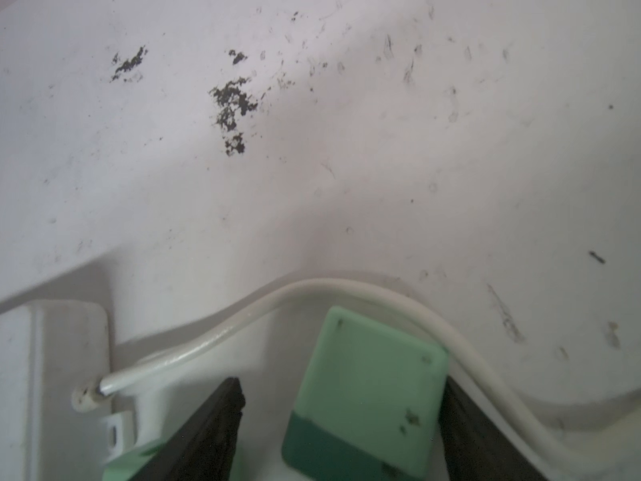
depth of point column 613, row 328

around 86 millimeters

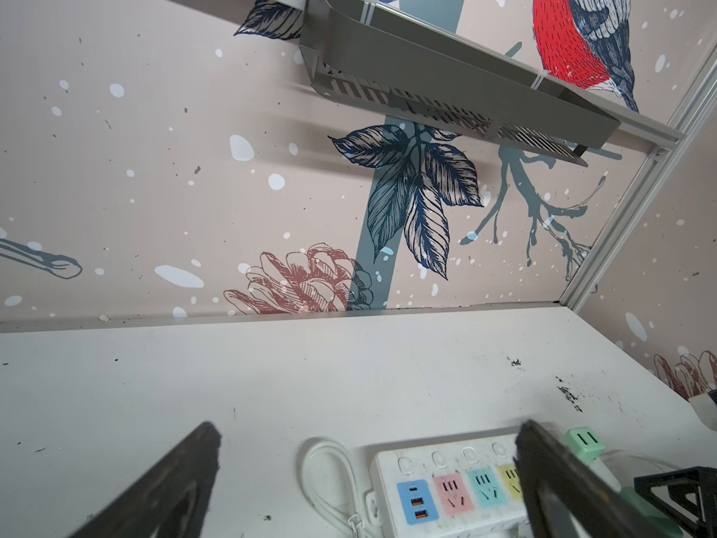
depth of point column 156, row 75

around 343 millimeters

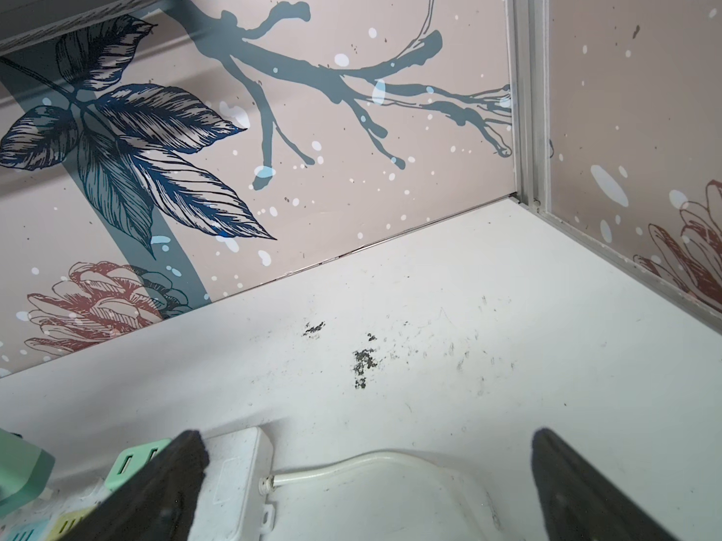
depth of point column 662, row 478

around 202 millimeters

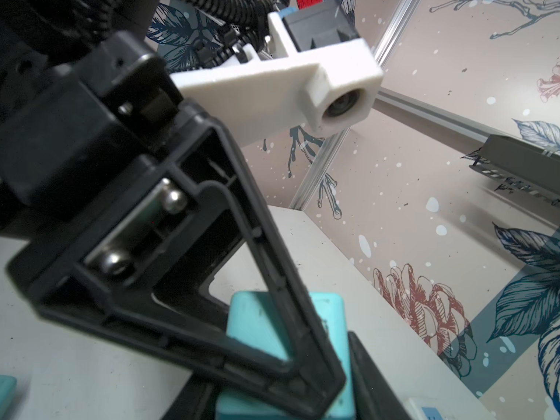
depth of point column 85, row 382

around 218 millimeters

